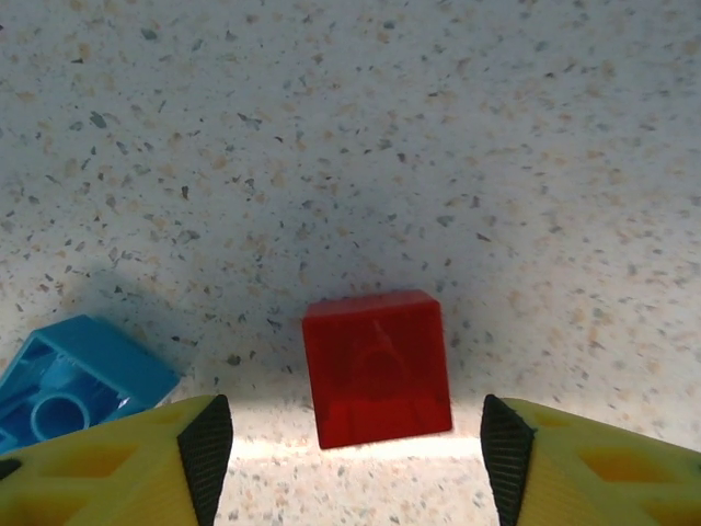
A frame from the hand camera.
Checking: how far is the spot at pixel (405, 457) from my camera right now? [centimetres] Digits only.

12.4

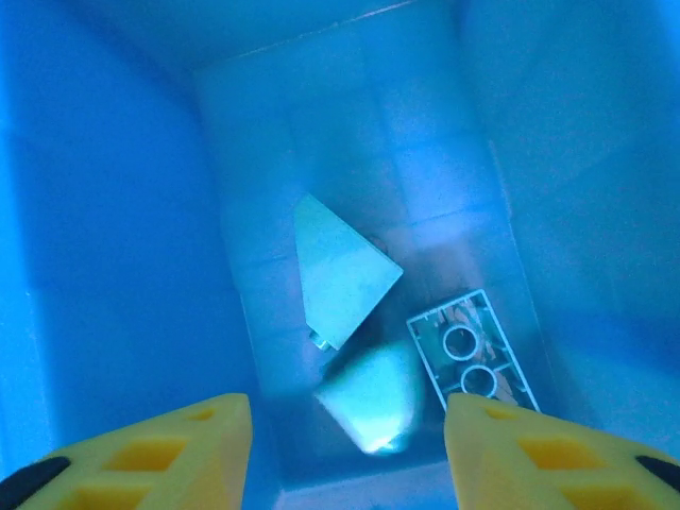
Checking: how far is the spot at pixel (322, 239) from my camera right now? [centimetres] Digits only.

15.8

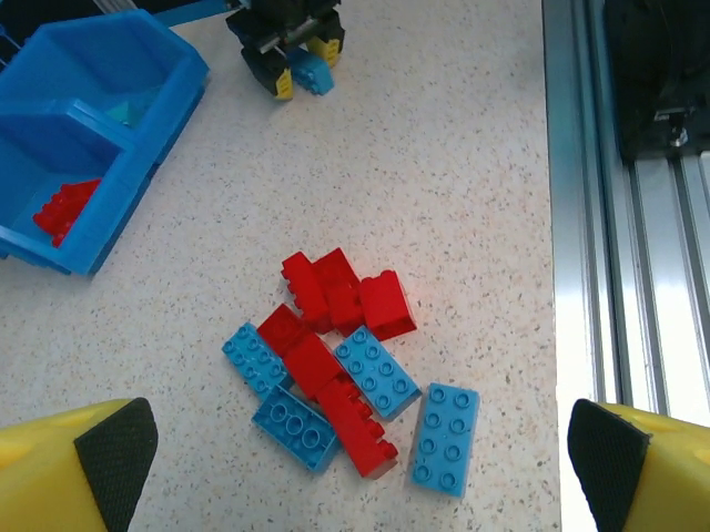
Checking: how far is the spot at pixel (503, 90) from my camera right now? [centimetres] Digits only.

41.2

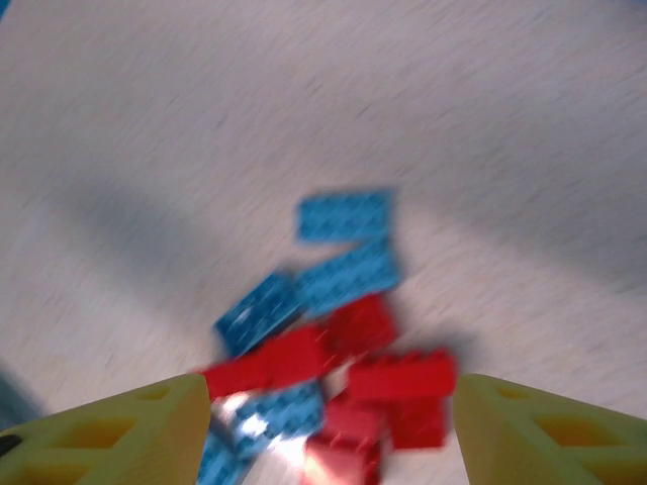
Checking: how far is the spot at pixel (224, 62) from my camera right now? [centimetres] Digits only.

35.6

